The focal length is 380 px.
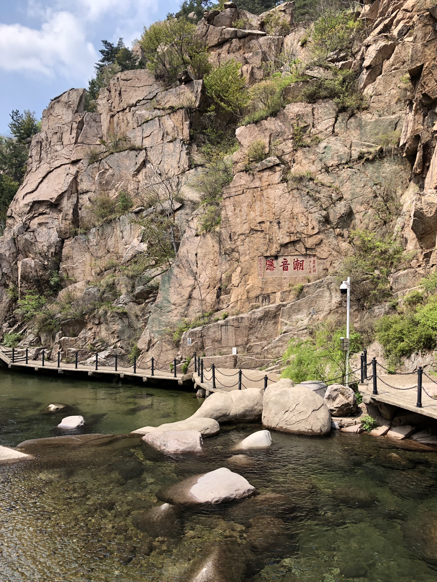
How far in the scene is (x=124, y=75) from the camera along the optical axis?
36125 mm

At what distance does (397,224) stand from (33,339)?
26497 mm

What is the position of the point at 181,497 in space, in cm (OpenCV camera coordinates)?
(-79, 441, 814)

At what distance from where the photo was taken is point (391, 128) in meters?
20.0

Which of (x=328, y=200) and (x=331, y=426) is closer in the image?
(x=331, y=426)

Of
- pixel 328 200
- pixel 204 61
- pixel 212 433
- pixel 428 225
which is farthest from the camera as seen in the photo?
pixel 204 61

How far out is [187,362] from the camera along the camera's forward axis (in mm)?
20297

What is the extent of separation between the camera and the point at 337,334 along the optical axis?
16.5 meters

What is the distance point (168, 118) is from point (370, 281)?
22.6 metres

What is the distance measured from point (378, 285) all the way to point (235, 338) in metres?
7.39

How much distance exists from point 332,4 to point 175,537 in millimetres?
39857

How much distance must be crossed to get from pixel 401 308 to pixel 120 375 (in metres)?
14.8

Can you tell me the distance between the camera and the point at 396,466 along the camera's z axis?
932 cm

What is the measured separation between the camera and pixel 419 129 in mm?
16953

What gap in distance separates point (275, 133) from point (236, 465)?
18.7m

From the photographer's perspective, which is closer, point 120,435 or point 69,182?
point 120,435

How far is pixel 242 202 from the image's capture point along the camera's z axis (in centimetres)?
2148

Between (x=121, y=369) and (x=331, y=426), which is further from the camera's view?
(x=121, y=369)

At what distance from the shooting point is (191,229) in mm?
23359

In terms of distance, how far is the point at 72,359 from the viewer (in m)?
25.7

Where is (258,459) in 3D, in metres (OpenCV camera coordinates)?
(1.05, 4.47, 10.06)

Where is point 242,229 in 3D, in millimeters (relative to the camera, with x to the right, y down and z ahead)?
(1364, -3431, 21266)

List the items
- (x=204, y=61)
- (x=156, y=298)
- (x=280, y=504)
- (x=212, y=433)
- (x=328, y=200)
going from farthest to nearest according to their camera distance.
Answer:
(x=204, y=61) → (x=156, y=298) → (x=328, y=200) → (x=212, y=433) → (x=280, y=504)
